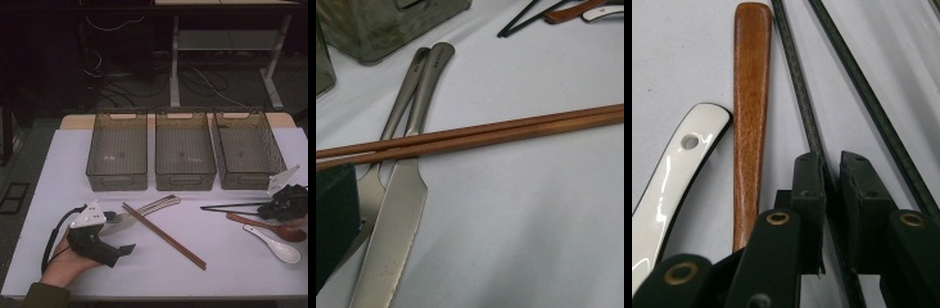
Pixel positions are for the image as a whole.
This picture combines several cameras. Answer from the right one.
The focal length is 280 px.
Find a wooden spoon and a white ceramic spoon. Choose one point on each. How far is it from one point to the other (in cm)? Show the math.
Wooden spoon: pixel (750, 96), depth ≈ 11.1 cm
White ceramic spoon: pixel (671, 186), depth ≈ 9.7 cm
Gap in the image plane ≈ 4.2 cm
Depth gap = 11.1 − 9.7 = 1.4 cm
Straight-line distance = √(gap in the image plane² + depth gap²) = √(4.2² + 1.4²) = 4.4 cm
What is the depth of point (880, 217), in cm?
7.0
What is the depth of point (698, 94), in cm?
11.7
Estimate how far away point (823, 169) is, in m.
0.093
